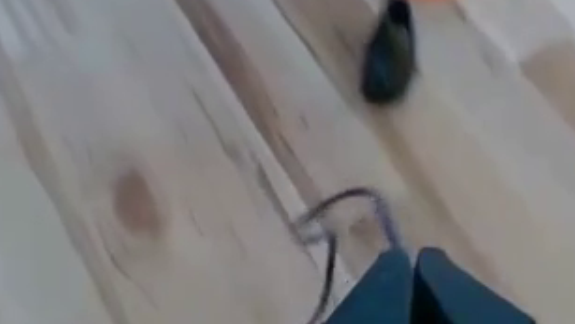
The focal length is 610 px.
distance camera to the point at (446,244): 26.2 cm
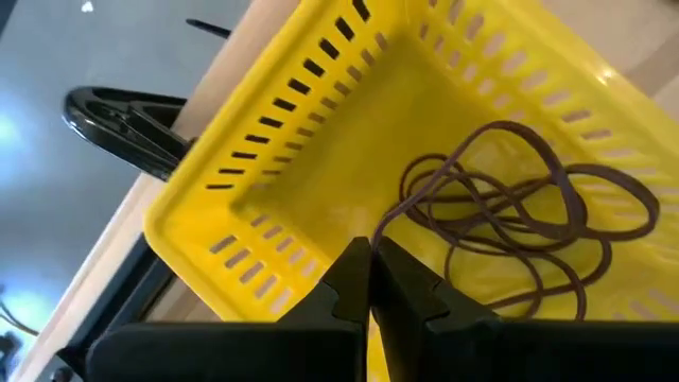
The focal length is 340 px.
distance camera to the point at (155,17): 107.4 cm
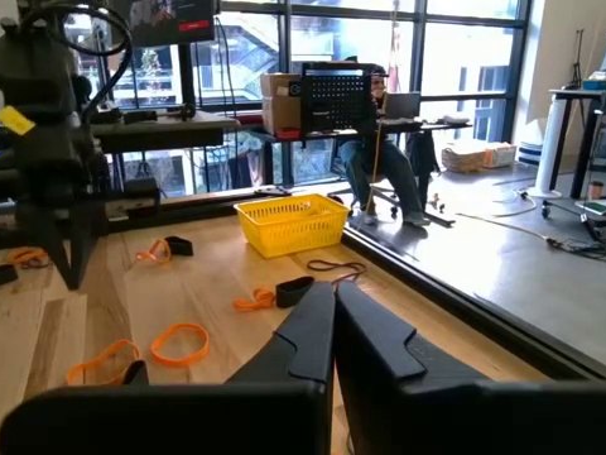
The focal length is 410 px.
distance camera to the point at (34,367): 36.7 cm
